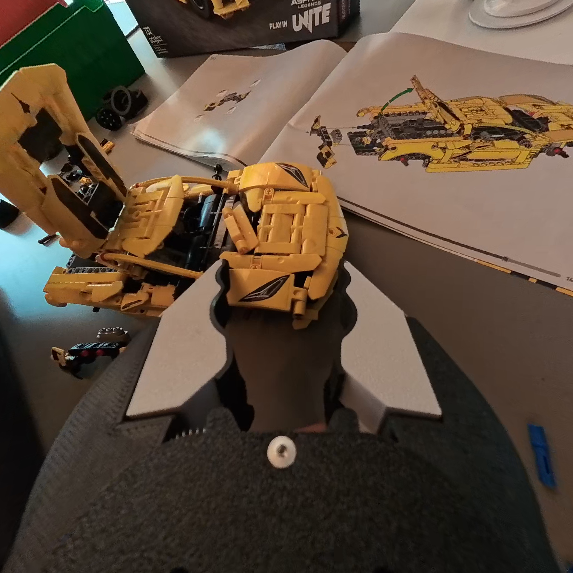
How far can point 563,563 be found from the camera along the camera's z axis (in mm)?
100

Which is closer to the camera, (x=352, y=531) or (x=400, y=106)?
(x=352, y=531)

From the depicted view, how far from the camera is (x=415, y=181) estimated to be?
0.191 meters

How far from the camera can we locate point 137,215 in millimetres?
174

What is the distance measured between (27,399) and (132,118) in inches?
16.99

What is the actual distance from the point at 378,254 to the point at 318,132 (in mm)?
143

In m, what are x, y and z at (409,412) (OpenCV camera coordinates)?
(0.031, 0.032, 0.061)

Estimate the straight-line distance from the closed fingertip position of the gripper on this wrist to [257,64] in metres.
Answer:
0.354

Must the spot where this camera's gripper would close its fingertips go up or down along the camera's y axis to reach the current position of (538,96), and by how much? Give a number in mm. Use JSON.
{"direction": "up", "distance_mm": 135}

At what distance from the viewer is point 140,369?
7.1 cm

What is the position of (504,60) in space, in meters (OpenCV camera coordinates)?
(0.188, -0.195, 0.207)

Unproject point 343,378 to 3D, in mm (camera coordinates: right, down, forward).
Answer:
(17, 27, 70)

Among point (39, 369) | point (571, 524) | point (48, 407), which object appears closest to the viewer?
point (571, 524)

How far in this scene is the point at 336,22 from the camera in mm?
298

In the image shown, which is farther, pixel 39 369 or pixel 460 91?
pixel 39 369

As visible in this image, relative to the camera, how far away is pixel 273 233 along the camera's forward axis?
0.162 meters

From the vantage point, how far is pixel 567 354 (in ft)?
0.413

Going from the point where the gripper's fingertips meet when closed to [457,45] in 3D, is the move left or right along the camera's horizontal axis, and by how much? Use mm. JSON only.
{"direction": "right", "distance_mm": 157}

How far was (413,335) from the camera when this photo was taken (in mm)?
82

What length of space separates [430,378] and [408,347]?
0.46 inches

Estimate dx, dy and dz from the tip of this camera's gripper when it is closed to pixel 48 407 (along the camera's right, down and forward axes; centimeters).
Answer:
(-21.0, 12.2, 6.0)

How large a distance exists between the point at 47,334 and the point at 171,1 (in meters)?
0.509

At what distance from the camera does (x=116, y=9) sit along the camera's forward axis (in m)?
0.746

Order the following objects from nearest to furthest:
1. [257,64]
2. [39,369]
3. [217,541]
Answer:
1. [217,541]
2. [39,369]
3. [257,64]

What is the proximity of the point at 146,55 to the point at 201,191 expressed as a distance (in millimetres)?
560

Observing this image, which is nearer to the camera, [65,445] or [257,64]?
[65,445]
